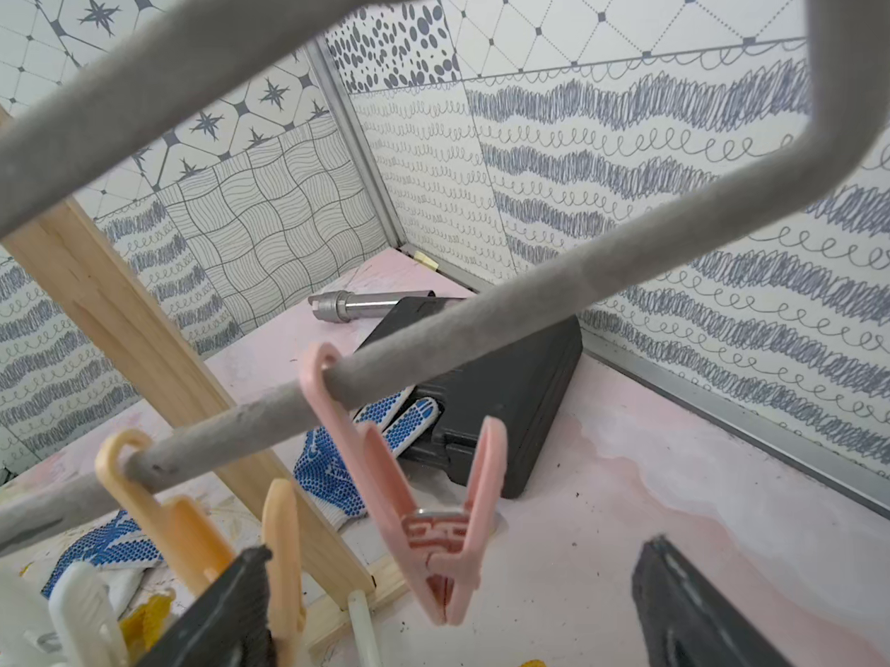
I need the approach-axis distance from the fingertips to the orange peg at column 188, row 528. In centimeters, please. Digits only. 2.6
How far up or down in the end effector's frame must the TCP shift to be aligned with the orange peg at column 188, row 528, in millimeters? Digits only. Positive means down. 22
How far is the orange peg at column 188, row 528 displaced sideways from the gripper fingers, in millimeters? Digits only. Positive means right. -71
